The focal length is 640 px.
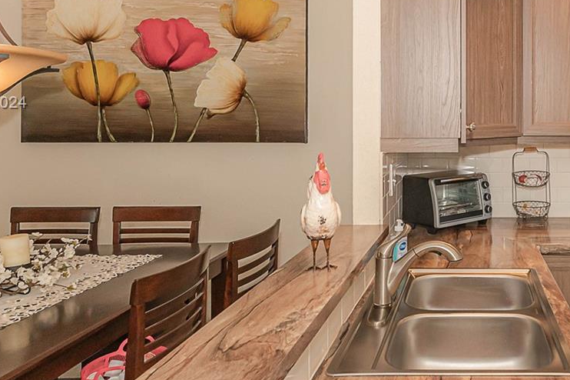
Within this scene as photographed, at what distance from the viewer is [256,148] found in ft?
11.4

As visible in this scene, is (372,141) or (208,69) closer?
(372,141)

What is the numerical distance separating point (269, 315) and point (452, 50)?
1375mm

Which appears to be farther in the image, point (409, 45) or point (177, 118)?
point (177, 118)

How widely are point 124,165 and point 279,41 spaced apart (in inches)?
41.7

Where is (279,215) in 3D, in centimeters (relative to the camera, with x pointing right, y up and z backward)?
(-2, -12, -347)

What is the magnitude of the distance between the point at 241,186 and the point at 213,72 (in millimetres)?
619

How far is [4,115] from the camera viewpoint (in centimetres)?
367

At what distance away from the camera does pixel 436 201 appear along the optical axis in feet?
9.58

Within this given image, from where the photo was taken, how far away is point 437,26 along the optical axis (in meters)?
2.31

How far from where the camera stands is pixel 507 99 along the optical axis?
2839 mm

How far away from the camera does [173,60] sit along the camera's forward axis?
344cm

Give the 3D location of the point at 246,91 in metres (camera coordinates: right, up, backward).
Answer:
(-0.19, 0.53, -3.40)

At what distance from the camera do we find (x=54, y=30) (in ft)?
11.5

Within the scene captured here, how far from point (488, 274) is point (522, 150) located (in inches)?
55.9

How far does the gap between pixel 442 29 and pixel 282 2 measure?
4.01ft

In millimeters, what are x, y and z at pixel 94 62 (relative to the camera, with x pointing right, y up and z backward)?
(-981, 681, -3505)

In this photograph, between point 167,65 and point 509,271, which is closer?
point 509,271

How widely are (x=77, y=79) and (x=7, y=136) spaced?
0.50m

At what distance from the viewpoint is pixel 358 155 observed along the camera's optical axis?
8.00 ft

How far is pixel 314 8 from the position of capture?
3320 millimetres
